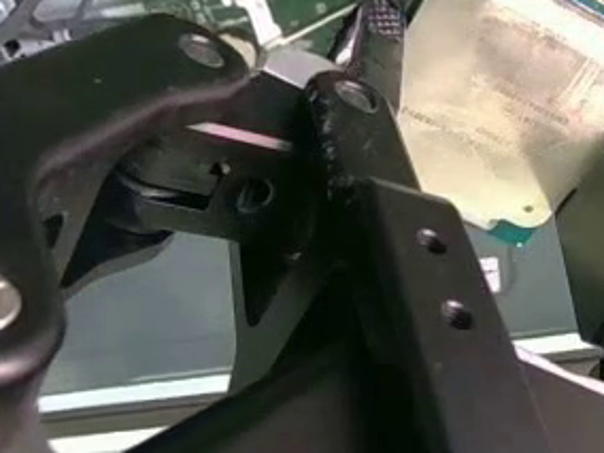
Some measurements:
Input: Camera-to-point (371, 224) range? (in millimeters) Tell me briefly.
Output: Around 86 millimetres.
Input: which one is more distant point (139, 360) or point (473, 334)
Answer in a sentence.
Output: It would be point (139, 360).
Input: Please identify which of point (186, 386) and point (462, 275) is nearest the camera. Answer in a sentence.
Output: It's point (462, 275).
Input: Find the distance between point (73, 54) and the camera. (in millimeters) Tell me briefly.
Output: Approximately 94 millimetres.
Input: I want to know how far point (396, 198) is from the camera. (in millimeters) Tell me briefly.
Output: About 90 millimetres from the camera.
